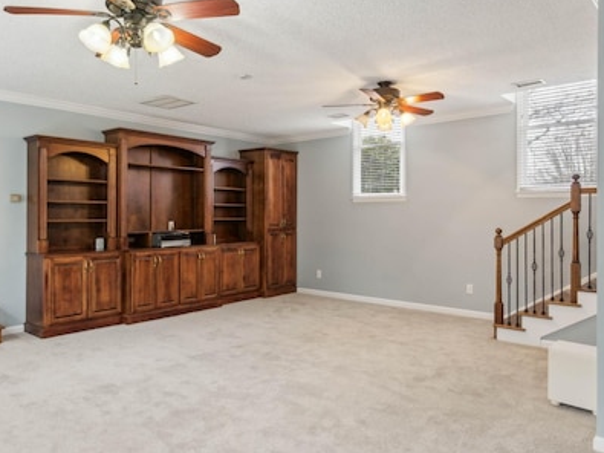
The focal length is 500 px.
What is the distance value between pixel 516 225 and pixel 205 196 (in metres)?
4.11

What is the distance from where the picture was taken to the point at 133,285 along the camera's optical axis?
6.03 m

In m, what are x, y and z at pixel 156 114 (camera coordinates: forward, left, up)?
(6.49, 1.89, 1.47)

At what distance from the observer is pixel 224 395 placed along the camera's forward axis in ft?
11.9

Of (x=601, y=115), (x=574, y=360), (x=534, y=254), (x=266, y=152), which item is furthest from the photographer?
(x=266, y=152)

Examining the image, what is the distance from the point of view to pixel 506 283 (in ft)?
19.2

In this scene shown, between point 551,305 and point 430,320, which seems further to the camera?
point 430,320

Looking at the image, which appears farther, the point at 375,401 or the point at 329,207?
the point at 329,207

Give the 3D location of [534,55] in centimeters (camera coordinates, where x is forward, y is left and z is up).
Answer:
(400, -191, 140)

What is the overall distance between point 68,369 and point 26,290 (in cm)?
188

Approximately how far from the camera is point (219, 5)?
2.48m

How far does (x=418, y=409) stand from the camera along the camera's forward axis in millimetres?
3326

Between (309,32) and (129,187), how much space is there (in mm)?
3976

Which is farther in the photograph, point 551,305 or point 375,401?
point 551,305

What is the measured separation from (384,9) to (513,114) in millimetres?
3292

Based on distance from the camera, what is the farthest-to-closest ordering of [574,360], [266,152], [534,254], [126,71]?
[266,152], [534,254], [126,71], [574,360]

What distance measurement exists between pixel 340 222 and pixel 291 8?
4751mm

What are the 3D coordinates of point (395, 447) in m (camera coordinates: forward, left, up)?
(2.79, -0.53, -1.24)

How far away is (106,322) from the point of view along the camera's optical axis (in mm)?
5876

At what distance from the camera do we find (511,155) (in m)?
5.81

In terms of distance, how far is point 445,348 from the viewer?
4.79 metres

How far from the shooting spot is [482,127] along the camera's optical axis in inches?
238

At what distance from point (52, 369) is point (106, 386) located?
75 cm
